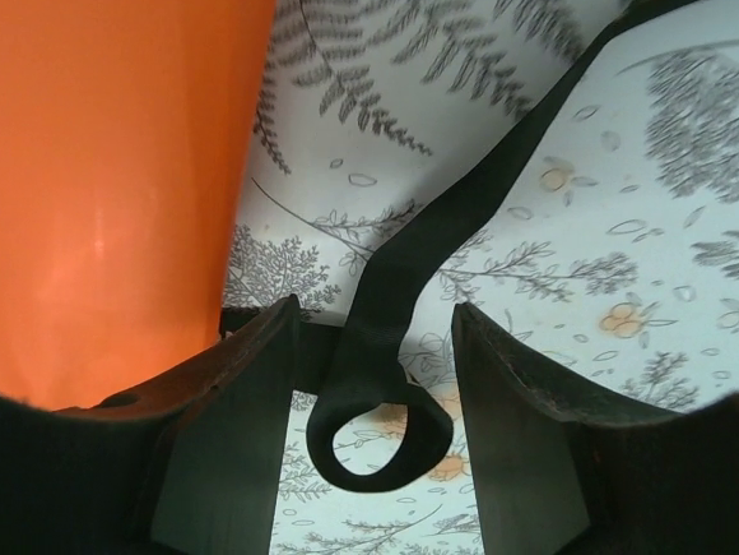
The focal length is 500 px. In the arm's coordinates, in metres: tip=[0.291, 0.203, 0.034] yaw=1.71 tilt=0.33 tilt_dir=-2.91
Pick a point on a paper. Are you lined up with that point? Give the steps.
Paper: pixel (98, 134)
Spot straight below the gripper: (378, 270)
Error right in the picture: about -0.080 m
Error up in the picture: about 0.047 m
Picture right, in the arm's axes = (cos(yaw), sin(yaw)) = (cos(1.71), sin(1.71)) = (-0.139, 0.990)
Picture up, in the arm's axes = (-sin(yaw), cos(yaw)) = (-0.990, -0.139)
Move = error right * picture right + error up * picture up = -0.080 * (-0.139, 0.990) + 0.047 * (-0.990, -0.139) = (-0.035, -0.086) m
Goal = tip + move = (0.291, 0.203) + (-0.035, -0.086) = (0.256, 0.117) m
Distance to move = sqrt((-0.035)^2 + (-0.086)^2) = 0.093 m
Lined up (within 0.02 m)? 0.093 >= 0.02, so no
